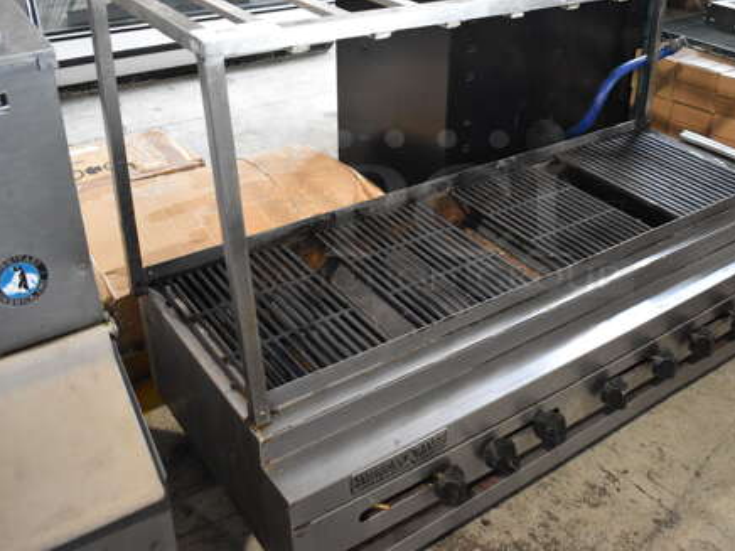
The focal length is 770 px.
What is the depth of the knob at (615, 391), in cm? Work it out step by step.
Edges: (613, 377), (613, 410)
Physical size: about 7.1 cm
Size in pixels = 410 - 377 = 33 px
Depth = focal length * physical size / size in pixels = 770 * 7.1 / 33 = 165.7 cm
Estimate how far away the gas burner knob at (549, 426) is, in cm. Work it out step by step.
Edges: (541, 410), (559, 445)
Physical size: about 7.7 cm
Size in pixels = sqrt((559 - 541)^2 + (445 - 410)^2) = 39 px
Depth = focal length * physical size / size in pixels = 770 * 7.7 / 39 = 152.0 cm
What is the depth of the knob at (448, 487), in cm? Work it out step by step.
Edges: (440, 465), (460, 504)
Physical size: about 7.9 cm
Size in pixels = sqrt((460 - 440)^2 + (504 - 465)^2) = 44 px
Depth = focal length * physical size / size in pixels = 770 * 7.9 / 44 = 138.2 cm
